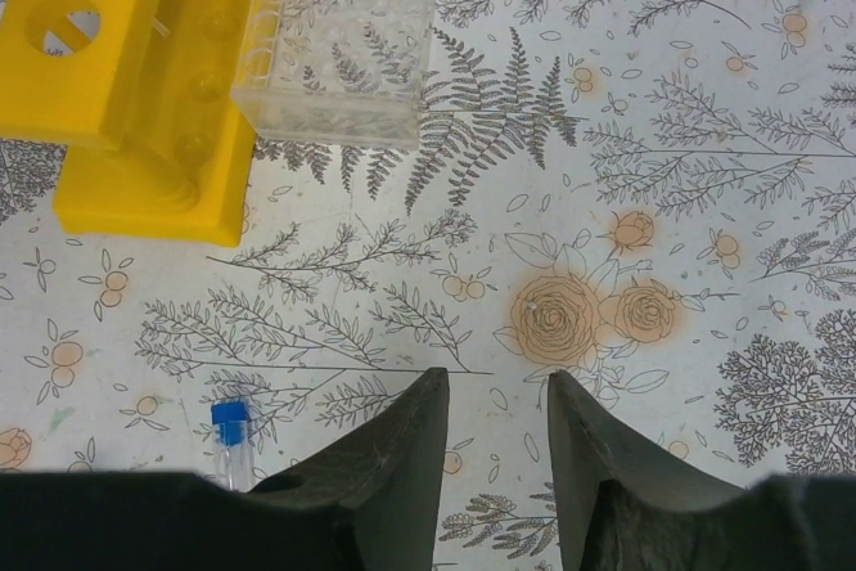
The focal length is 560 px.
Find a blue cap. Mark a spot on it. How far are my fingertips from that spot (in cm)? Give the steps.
Where the fingertips would meet: at (497, 383), depth ≈ 14.9 cm
Blue cap: at (228, 412), depth ≈ 22.6 cm
Ahead = object depth - fingertip depth = 22.6 - 14.9 = 7.7 cm
Right of the fingertips ≈ -11.0 cm
Down from the fingertips ≈ 2.1 cm
Distance = √(ahead² + right² + down²) = √(7.7² + (-11.0)² + 2.1²) = 13.6 cm
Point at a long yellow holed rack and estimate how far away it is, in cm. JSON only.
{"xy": [125, 99], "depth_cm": 17.1}
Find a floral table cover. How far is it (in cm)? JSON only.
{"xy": [704, 212], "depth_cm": 26.4}
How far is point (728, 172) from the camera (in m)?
0.27
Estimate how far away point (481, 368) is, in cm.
24.5
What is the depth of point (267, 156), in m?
0.26
